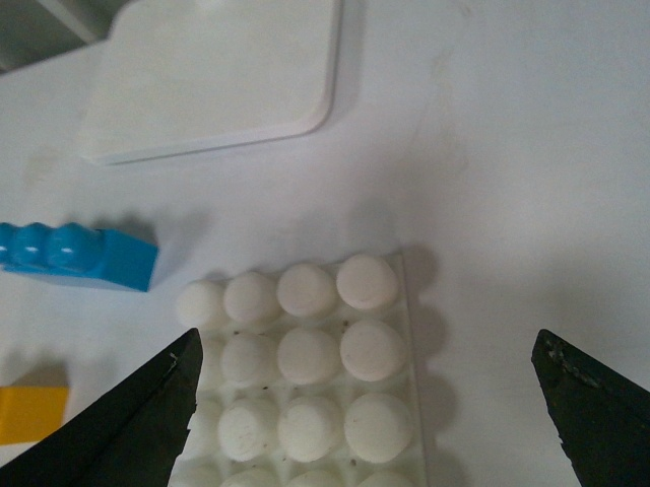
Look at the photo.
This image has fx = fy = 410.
If you stretched a string from the surface at (508, 99) straight to the surface at (573, 210), how long would it be?
a: 14.3 centimetres b: 29.1 centimetres c: 7.0 centimetres
Answer: c
So how far away from us is the surface at (394, 318) in this picture?
a: 159.0 centimetres b: 37.8 centimetres c: 77.5 centimetres d: 18.4 centimetres
Answer: d
Could you tell me how far apart the surface at (532, 248) and the surface at (394, 318) really are?
a: 3.7 centimetres b: 7.2 centimetres
Answer: b
Range to the surface at (499, 232)?
a: 19.3 centimetres b: 9.9 centimetres
Answer: a
Can you tell me whether the surface at (164, 21) or the surface at (532, 248) is closer to the camera?
a: the surface at (164, 21) b: the surface at (532, 248)
Answer: b
Determine the distance from the surface at (499, 232) to the surface at (164, 21).
a: 30.8 centimetres b: 58.0 centimetres
Answer: a
